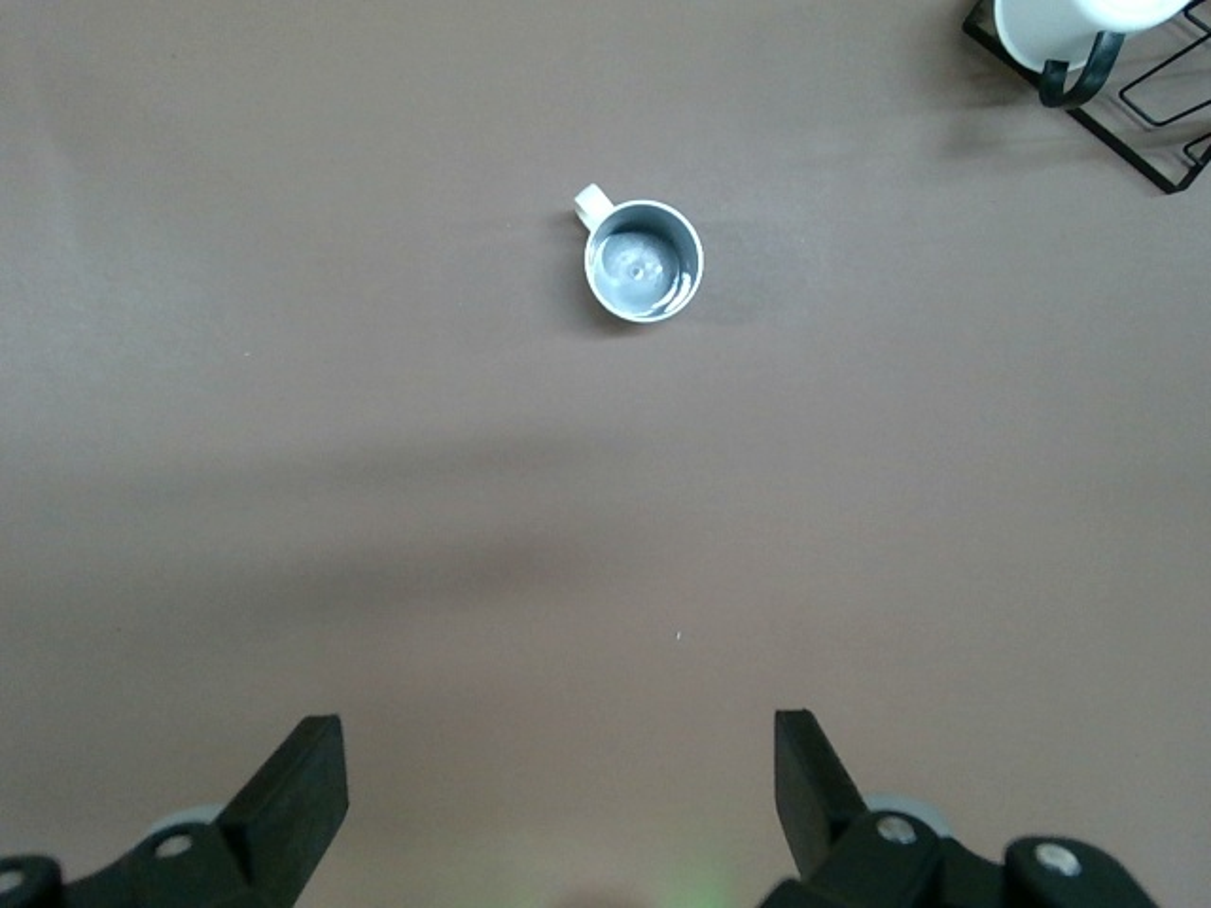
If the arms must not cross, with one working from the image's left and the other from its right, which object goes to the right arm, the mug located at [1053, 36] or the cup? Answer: the mug
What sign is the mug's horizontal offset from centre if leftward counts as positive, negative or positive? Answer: negative
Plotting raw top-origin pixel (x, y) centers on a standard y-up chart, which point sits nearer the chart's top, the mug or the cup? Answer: the cup
